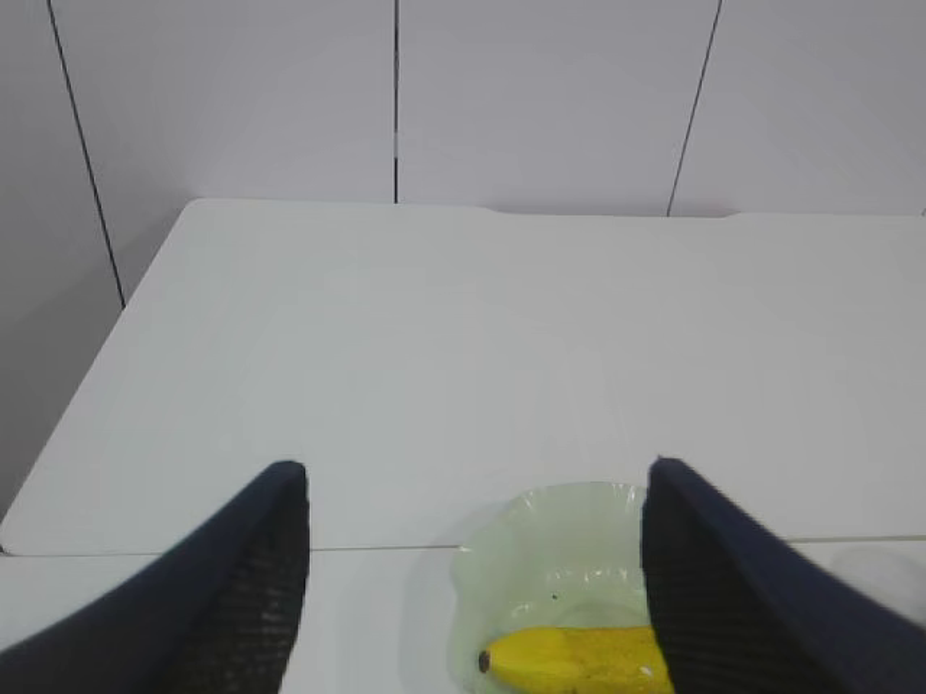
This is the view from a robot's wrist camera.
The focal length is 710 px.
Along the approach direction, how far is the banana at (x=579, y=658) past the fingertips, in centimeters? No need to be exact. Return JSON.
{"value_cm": 22}
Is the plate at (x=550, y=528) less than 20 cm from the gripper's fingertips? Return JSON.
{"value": false}
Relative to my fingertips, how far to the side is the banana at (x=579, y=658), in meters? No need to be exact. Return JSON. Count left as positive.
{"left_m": -0.06}
